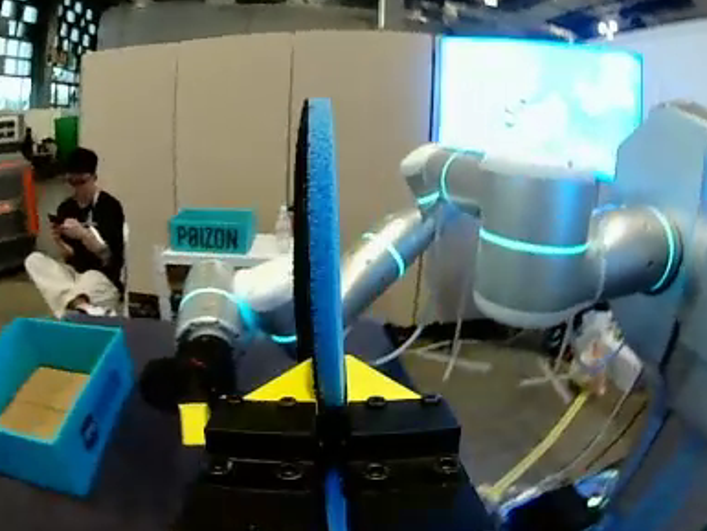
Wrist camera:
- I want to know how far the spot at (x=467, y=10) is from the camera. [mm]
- About 5799 mm.
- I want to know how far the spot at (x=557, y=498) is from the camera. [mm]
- About 918 mm.
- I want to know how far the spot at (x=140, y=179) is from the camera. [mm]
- About 2214 mm.
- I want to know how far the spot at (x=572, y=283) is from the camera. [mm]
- About 353 mm.
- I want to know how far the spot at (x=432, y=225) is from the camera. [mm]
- About 668 mm.
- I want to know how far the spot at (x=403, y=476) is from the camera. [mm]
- About 75 mm.
